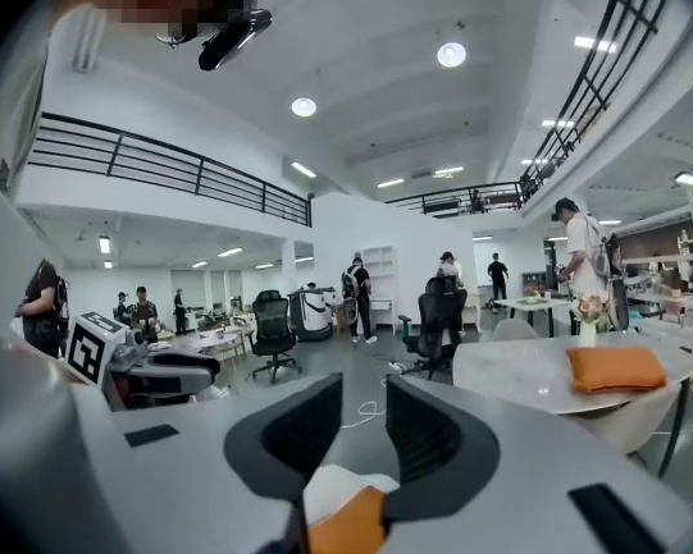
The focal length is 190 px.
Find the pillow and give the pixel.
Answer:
(342, 532)

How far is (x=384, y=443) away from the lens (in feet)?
3.55

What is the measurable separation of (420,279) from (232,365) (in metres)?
3.80

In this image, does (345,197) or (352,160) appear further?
(352,160)

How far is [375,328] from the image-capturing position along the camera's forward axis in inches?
170.17

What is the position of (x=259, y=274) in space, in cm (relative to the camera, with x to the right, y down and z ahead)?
(-396.4, -12.2, 853.1)

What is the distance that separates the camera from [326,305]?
4.26m

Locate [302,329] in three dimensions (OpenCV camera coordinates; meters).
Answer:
(-0.891, 1.058, 3.830)

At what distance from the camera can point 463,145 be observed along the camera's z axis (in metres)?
5.47

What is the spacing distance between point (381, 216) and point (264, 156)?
335.0 cm

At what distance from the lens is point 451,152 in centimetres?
595.8

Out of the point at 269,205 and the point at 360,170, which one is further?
the point at 360,170

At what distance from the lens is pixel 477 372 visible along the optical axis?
25.43 inches

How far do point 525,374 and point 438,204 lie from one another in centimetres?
578.9

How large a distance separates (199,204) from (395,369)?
3.95 m

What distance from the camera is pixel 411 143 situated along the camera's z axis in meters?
5.82

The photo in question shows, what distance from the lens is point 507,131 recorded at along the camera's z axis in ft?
11.77
